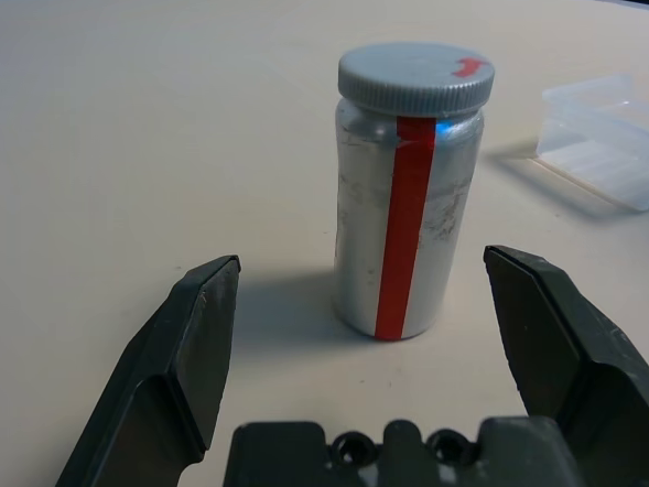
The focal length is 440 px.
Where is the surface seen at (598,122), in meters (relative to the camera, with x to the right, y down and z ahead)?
(0.175, -0.077, 0.272)

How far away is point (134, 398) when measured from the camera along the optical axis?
0.07m

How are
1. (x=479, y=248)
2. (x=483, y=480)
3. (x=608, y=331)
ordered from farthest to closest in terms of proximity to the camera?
(x=479, y=248) > (x=608, y=331) > (x=483, y=480)

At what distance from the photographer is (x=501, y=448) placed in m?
0.06

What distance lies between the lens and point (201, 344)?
3.69 inches

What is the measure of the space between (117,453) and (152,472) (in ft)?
0.04

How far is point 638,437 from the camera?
0.07 m

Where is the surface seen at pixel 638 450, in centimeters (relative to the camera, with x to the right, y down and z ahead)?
(5.0, 3.3, 6.7)

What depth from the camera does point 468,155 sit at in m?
0.14

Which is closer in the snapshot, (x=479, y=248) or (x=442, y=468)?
(x=442, y=468)

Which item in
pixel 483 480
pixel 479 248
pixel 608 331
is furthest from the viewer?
pixel 479 248

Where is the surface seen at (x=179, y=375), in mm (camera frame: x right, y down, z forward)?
(-27, 24, 80)

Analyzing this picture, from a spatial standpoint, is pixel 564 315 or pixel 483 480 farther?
pixel 564 315

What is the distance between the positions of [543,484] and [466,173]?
0.355 feet

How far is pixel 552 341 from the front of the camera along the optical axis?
87 mm

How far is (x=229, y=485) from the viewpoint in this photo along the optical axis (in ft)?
0.18

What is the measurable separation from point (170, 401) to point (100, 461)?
0.02 metres

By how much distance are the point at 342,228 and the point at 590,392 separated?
10.4 cm

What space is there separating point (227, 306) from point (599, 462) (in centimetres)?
8.7

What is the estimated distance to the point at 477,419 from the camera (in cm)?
16.8

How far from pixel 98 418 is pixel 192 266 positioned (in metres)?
0.16

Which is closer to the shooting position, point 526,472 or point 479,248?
point 526,472

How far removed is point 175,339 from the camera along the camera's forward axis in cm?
8.4
